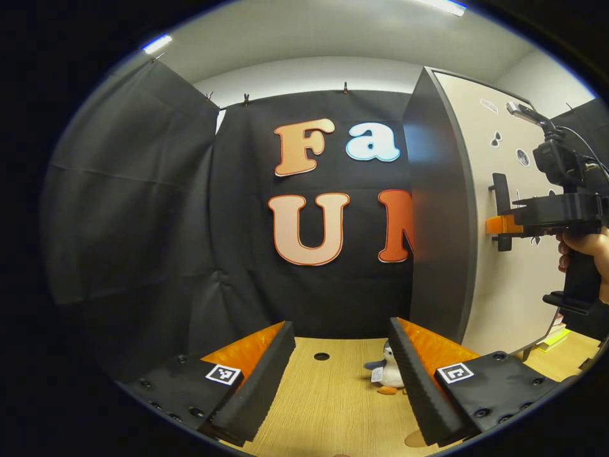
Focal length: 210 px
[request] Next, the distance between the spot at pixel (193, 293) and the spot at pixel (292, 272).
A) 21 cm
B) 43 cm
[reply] B)
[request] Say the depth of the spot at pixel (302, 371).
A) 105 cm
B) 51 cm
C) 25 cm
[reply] B)
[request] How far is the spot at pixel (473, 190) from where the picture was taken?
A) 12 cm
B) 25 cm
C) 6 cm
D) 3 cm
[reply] B)
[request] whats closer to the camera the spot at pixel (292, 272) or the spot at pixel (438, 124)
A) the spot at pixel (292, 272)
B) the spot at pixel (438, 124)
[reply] B)
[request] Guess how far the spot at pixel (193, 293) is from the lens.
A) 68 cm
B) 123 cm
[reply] A)
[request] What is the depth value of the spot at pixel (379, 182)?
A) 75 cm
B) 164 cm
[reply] A)
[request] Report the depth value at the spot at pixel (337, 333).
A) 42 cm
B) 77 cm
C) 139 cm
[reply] B)
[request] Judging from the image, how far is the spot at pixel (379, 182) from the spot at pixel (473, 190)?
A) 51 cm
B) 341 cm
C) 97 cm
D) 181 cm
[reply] A)
